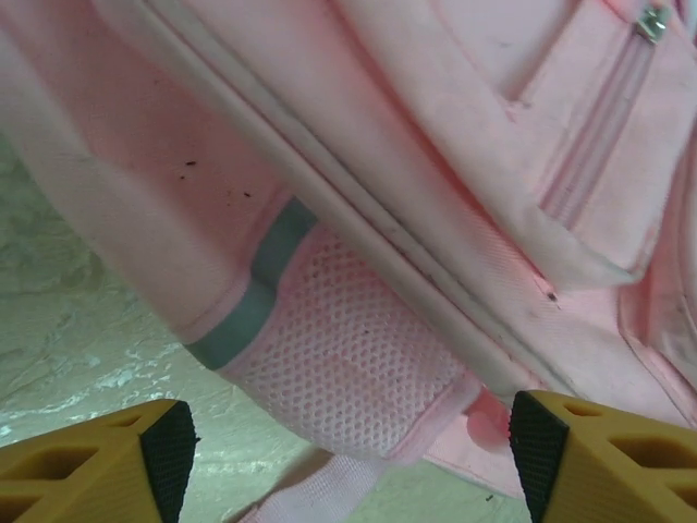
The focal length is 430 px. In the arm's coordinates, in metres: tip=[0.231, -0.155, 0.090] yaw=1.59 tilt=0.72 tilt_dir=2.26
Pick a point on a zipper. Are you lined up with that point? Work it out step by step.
Zipper: pixel (627, 84)
Where the gripper would land, going straight down: (319, 397)
Error right in the picture ≈ 0.088 m
Error up in the picture ≈ 0.085 m
Picture right, in the arm's axes = (cos(yaw), sin(yaw)) = (cos(1.59), sin(1.59)) = (-0.019, 1.000)
Picture up, in the arm's axes = (-sin(yaw), cos(yaw)) = (-1.000, -0.019)
Move = error right × picture right + error up × picture up = 0.088 × (-0.019, 1.000) + 0.085 × (-1.000, -0.019) = (-0.087, 0.086) m
Target = tip + move = (0.231, -0.155) + (-0.087, 0.086) = (0.144, -0.069) m
Distance to move = √((-0.087)² + 0.086²) = 0.122 m
Lined up (within 0.02 m)? 0.122 ≥ 0.02, so no
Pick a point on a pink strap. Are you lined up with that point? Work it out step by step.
Pink strap: pixel (330, 495)
Where the gripper would land, going straight down: (319, 397)
Error right in the picture ≈ 0.044 m
Error up in the picture ≈ -0.071 m
Picture right, in the arm's axes = (cos(yaw), sin(yaw)) = (cos(1.59), sin(1.59)) = (-0.019, 1.000)
Picture up, in the arm's axes = (-sin(yaw), cos(yaw)) = (-1.000, -0.019)
Move = error right × picture right + error up × picture up = 0.044 × (-0.019, 1.000) + (-0.071) × (-1.000, -0.019) = (0.070, 0.045) m
Target = tip + move = (0.231, -0.155) + (0.070, 0.045) = (0.301, -0.110) m
Distance to move = √(0.070² + 0.045²) = 0.083 m
Lined up (within 0.02 m)? 0.083 ≥ 0.02, so no
